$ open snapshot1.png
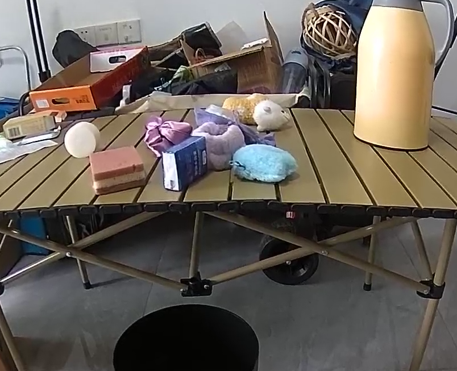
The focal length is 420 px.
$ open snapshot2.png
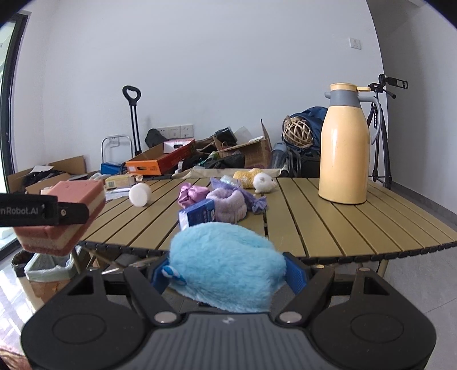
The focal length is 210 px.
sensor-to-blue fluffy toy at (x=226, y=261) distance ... 4 inches
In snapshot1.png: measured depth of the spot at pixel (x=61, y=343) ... 38 inches
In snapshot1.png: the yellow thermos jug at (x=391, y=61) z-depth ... 26 inches
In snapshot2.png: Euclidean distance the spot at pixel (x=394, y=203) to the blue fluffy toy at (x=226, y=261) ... 24 inches
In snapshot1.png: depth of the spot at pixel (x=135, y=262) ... 52 inches
